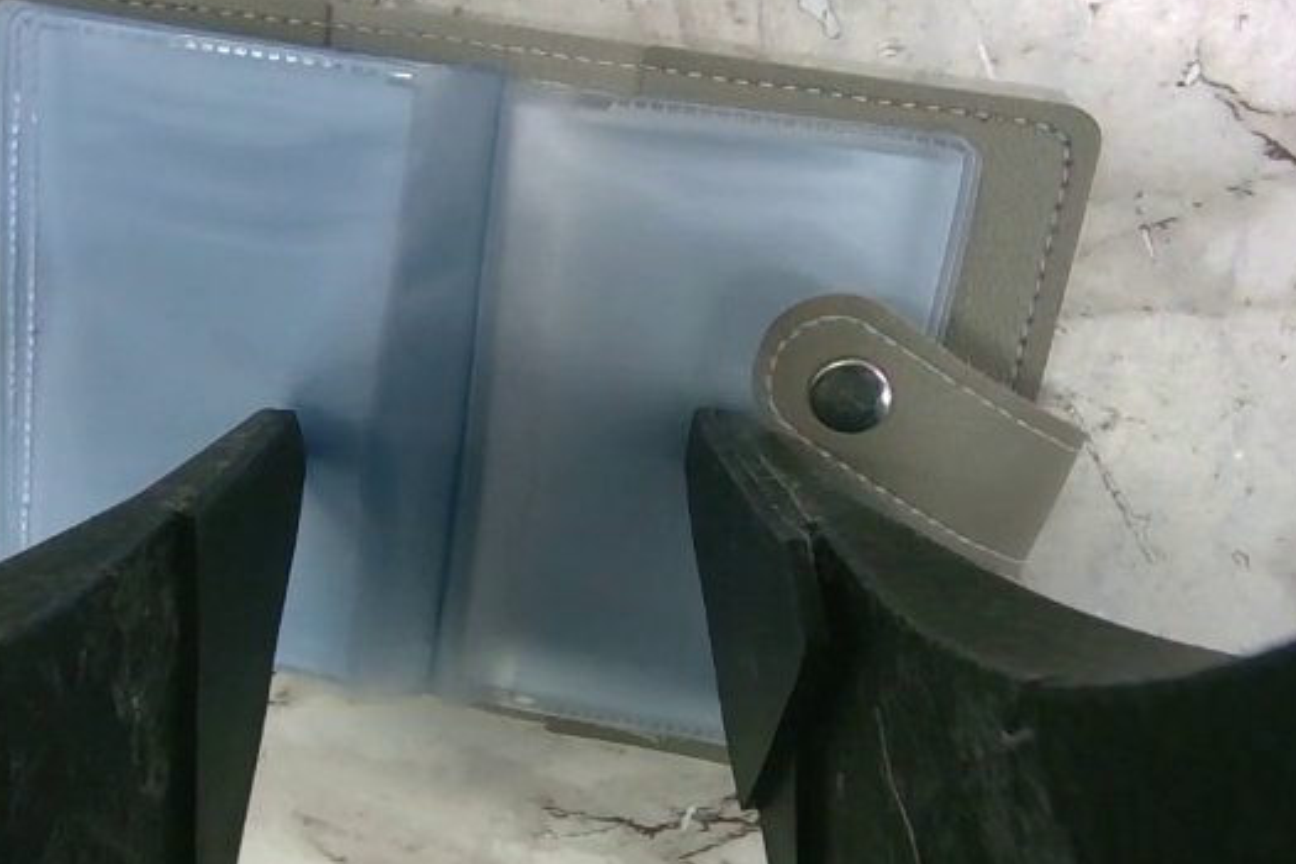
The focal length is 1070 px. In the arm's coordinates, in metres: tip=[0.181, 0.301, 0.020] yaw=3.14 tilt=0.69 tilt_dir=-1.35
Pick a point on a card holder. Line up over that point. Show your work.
Card holder: pixel (450, 233)
Spot straight below the gripper: (516, 410)
Gap right in the image ≈ -0.009 m
Gap up in the image ≈ 0.027 m
Image right, in the arm's axes = (cos(yaw), sin(yaw)) = (cos(3.14), sin(3.14)) = (-1.000, 0.002)
Image up, in the arm's axes = (-sin(yaw), cos(yaw)) = (-0.002, -1.000)
Move = gap right × image right + gap up × image up = -0.009 × (-1.000, 0.002) + 0.027 × (-0.002, -1.000) = (0.009, -0.027) m
Goal = tip + move = (0.181, 0.301) + (0.009, -0.027) = (0.190, 0.274) m
Length of the move = √(0.009² + (-0.027)²) = 0.028 m
Lined up already (within 0.02 m)? 0.028 ≥ 0.02, so no
